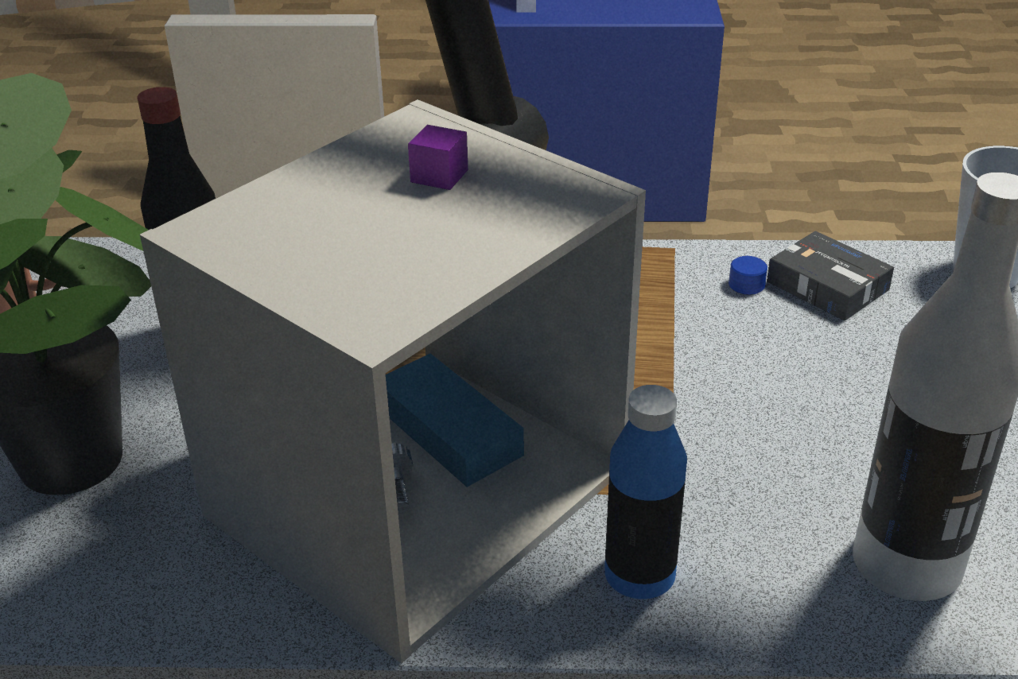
In terms of distance to the camera, which is greater: the box at pixel (829, 275) or the cube at pixel (438, 157)? Use a full sentence.
Given the box at pixel (829, 275) and the cube at pixel (438, 157), the farther one from the lens is the box.
Please compare the cylinder at pixel (747, 275) and the bottle at pixel (946, 413) and say which is nearer to the camera. Use a full sentence.
In the comparison between the cylinder at pixel (747, 275) and the bottle at pixel (946, 413), the closer to the camera is the bottle.
Seen from the camera, which is farther off, the surface at (584, 493) or the surface at (523, 9)? Use a full sentence.
Depth comparison of the surface at (584, 493) and the surface at (523, 9): the farther is the surface at (523, 9).
